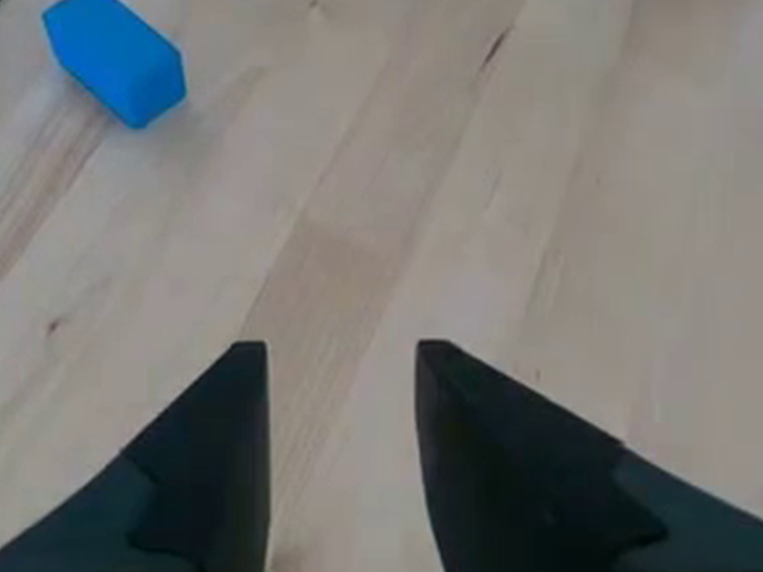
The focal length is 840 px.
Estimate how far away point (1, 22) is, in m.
0.42
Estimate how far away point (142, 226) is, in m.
0.35
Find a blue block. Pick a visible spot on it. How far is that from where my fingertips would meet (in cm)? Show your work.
Where the fingertips would meet: at (351, 385), depth: about 10.9 cm
Blue block: at (111, 48), depth: about 36.3 cm
Forward = object depth - fingertip depth = 36.3 - 10.9 = 25.4 cm
Right of the fingertips: about -7.9 cm
Down from the fingertips: about -10.2 cm
Total distance = sqrt(forward^2 + right^2 + down^2) = sqrt(25.4^2 + (-7.9)^2 + (-10.2)^2) = 28.5 cm
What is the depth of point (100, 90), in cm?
37.0
